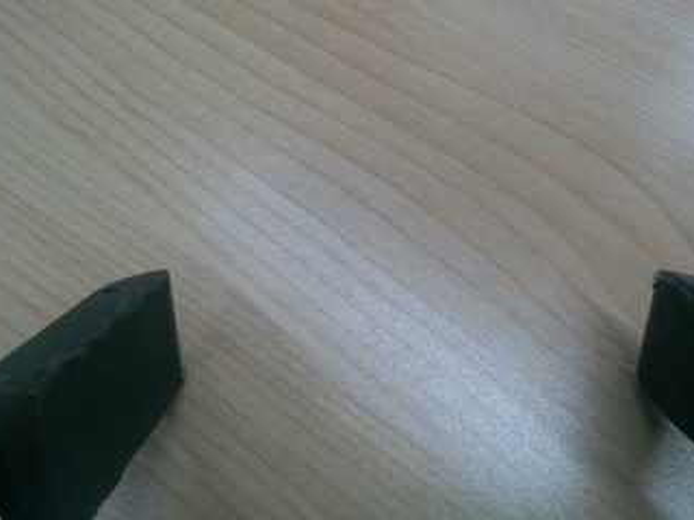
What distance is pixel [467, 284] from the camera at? 10.4 cm
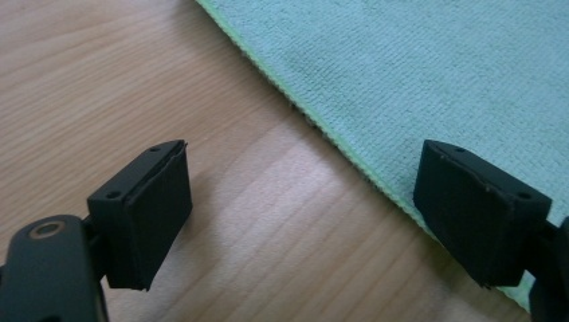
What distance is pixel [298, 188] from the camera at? 10.6 cm
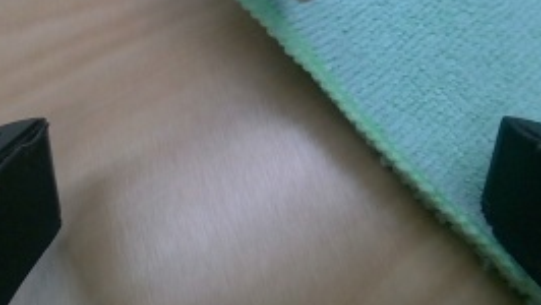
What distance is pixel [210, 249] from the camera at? 9.8 cm
